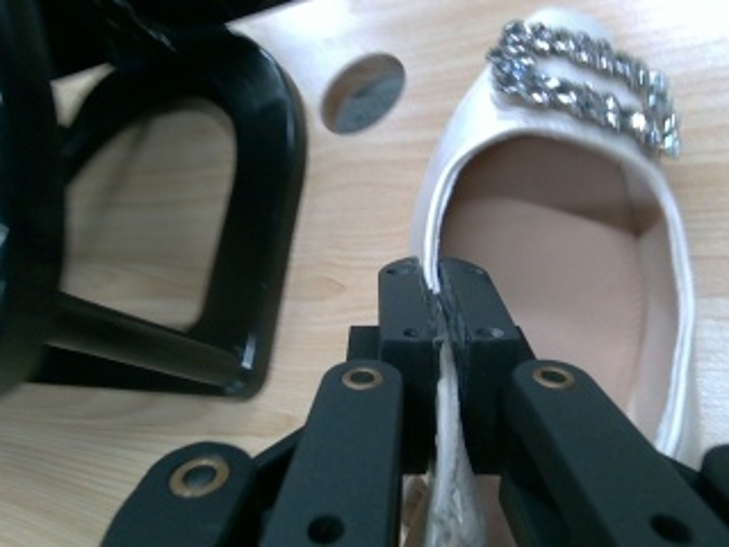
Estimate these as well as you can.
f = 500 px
Is point <447, 456> nearer to the camera than the white heeled shoe seen at <577, 229>, or the other way round?
=> Point <447, 456>.
Is point <263, 288> nearer to the camera than point <609, 94>, or the other way round?
=> Point <609, 94>.
Is point <10, 327> nearer to the camera than point <272, 190>, or the other way round?
=> Point <10, 327>.
Is point <67, 71> nearer to the camera than point <149, 374>, or the other way round?
=> Point <149, 374>.
The white heeled shoe seen at <577, 229> is how far from point <10, 327>? A rough figure will do.
=> About 17 cm.
I want to know how far point <67, 71> is from point <447, 456>. A rough figure will do.
=> About 48 cm.
